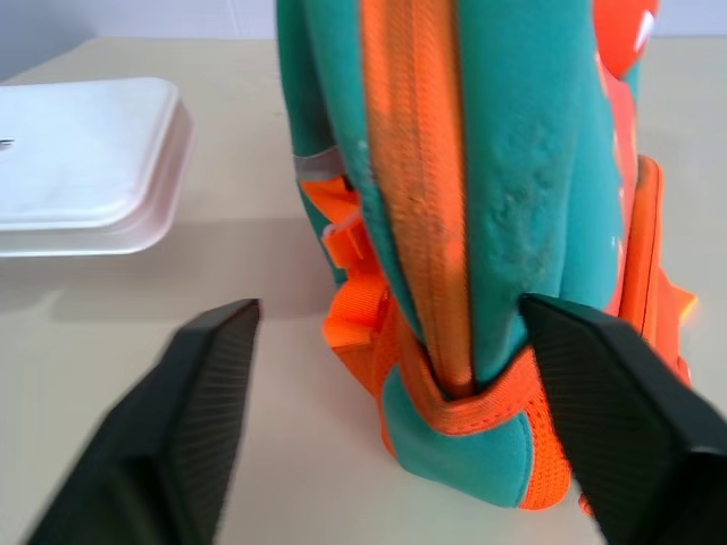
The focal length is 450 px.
is the spot at pixel (378, 189) nearer to camera compared to the spot at pixel (130, 140)
Return JSON.
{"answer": true}

Camera-to-spot at pixel (448, 302) range? (Unit: centimeters) Return JSON.
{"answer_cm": 9.2}

Depth estimate for the spot at pixel (443, 43), please. (Unit: centimeters) Return JSON.
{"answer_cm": 7.8}

The spot at pixel (364, 150) closer than 4 cm to the lens? Return JSON.
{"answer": false}

Depth of the spot at pixel (495, 259) from the viewer? (Unit: centimeters) Return JSON.
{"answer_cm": 8.8}

Find out if the spot at pixel (408, 30) is farther than 4 cm from the camera
Return JSON.
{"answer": true}

Let me check the distance from the spot at pixel (130, 140) to the spot at pixel (495, 259). (Unit: centimeters) Return JSON.
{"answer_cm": 17.3}

Distance between the spot at pixel (408, 30) and the spot at pixel (378, 189) please
(Unit: centimeters) Return JSON.
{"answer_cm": 2.8}

